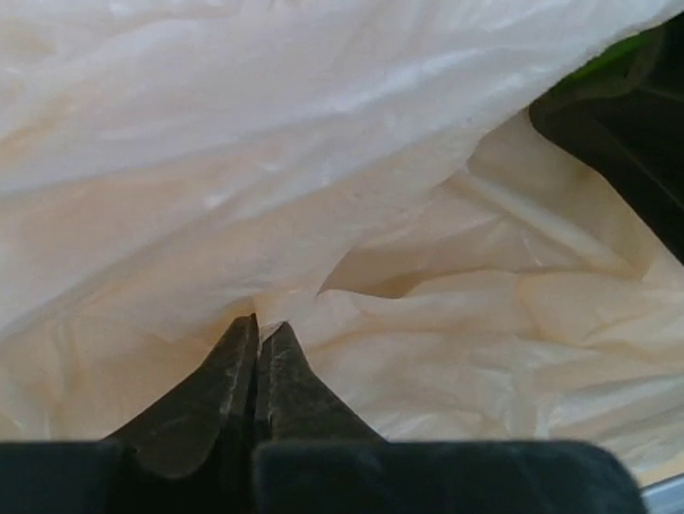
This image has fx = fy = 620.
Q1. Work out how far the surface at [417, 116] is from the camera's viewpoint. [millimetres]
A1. Around 176 millimetres.

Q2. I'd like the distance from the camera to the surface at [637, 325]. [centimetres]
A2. About 21 centimetres from the camera.

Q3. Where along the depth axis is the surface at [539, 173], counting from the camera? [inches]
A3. Depth: 8 inches.

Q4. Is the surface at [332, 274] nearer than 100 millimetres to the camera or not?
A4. No.

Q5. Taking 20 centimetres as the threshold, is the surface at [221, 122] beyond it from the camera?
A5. No.

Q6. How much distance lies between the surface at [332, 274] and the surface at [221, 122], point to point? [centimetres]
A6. About 6 centimetres.

